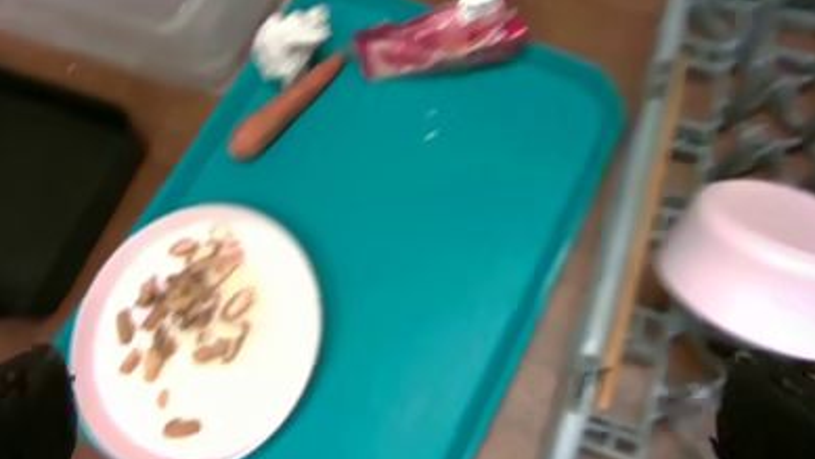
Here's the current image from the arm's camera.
Q1. how far is the hand from the plate near [239, 397] at the finger tips
Use m.
A1. 0.409 m

Q2. How much reach is still needed along the approach axis to get level with the tray near [430, 177]? Use m.
A2. 0.387 m

Q3. Compared with the jaws, is the tray near [430, 177] on the left or the right?
A3. Right

